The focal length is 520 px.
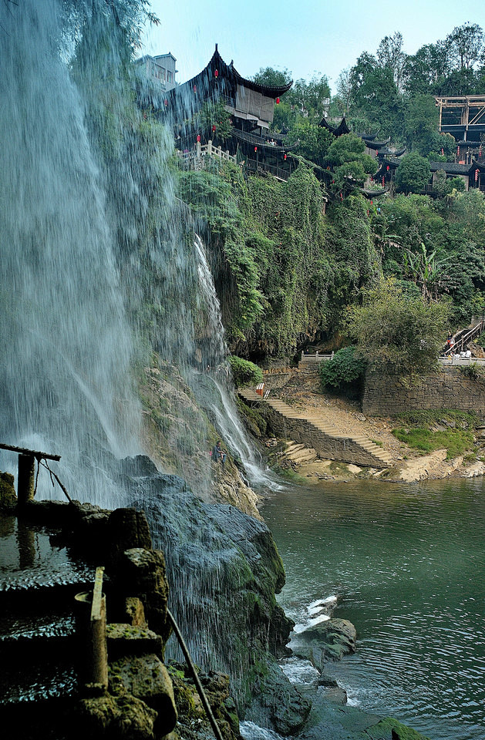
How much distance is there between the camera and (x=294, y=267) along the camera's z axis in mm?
27641

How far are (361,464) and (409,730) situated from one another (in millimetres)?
15419

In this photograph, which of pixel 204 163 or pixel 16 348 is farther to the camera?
pixel 204 163

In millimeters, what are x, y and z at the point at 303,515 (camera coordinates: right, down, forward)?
(1725, 4115, 14805)

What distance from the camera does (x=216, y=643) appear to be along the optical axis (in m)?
6.32

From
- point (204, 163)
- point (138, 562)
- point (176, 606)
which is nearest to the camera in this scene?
point (138, 562)

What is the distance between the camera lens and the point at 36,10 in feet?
44.1

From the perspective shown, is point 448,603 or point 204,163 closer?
point 448,603

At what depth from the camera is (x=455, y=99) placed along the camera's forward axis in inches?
2299

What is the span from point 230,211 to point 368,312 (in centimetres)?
799

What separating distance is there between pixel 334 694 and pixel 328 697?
0.50 ft

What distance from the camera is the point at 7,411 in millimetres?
10930

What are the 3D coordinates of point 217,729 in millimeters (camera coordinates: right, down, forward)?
(-141, 2054, 2986)

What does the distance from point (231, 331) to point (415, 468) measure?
9622mm

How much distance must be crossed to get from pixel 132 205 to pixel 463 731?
1567 centimetres

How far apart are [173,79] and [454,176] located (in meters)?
29.6

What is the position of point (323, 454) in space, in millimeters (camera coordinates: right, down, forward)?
(3356, 3500, 21672)

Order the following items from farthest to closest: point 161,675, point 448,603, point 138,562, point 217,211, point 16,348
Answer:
point 217,211 > point 16,348 > point 448,603 > point 138,562 > point 161,675

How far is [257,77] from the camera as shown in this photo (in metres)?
56.4

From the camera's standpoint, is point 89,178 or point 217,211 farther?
point 217,211

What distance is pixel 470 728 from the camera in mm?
6523

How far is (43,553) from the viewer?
419cm

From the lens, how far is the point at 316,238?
30375 mm
